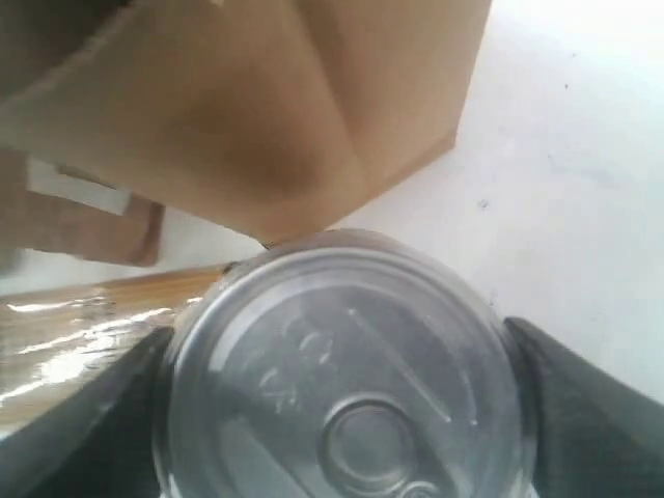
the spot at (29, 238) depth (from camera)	26.7cm
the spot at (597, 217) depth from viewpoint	33.4cm
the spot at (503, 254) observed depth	33.6cm
